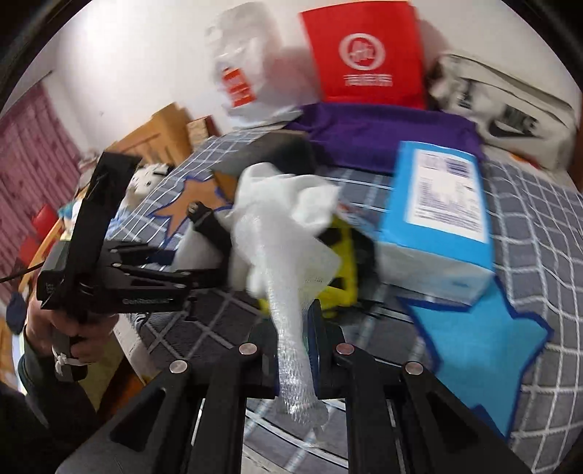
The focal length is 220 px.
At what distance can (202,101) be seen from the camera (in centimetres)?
71.6

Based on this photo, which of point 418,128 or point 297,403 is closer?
point 297,403

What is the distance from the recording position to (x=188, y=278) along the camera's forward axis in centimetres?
16.8

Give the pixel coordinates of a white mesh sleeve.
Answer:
(291,328)

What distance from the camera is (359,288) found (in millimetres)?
181

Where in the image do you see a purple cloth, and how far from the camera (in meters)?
[382, 134], 0.339 meters

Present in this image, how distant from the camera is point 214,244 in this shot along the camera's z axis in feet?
0.667

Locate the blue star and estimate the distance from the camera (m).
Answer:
(473,347), 0.119 m

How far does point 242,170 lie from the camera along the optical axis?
23.7cm

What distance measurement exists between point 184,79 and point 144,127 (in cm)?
40.2

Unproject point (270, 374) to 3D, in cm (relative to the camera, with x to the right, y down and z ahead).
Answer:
(-0.9, 4.3, 6.7)

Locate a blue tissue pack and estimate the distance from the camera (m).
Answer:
[437, 216], 0.139 m

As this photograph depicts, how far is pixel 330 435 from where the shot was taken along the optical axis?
0.113m

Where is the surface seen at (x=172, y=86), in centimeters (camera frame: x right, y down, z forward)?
(-54.9, -71.8, 69.2)

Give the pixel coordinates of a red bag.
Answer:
(363,54)

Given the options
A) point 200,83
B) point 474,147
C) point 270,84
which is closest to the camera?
point 474,147

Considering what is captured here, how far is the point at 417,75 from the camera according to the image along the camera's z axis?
0.932ft

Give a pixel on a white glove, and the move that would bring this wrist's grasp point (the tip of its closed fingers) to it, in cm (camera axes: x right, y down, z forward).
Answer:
(284,197), offset (-1.1, -7.9, 5.5)

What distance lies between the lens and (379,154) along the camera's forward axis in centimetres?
25.2

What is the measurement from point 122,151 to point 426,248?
1.966 meters

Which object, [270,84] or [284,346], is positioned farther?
[270,84]

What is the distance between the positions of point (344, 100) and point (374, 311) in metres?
0.452

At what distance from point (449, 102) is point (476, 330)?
421 millimetres
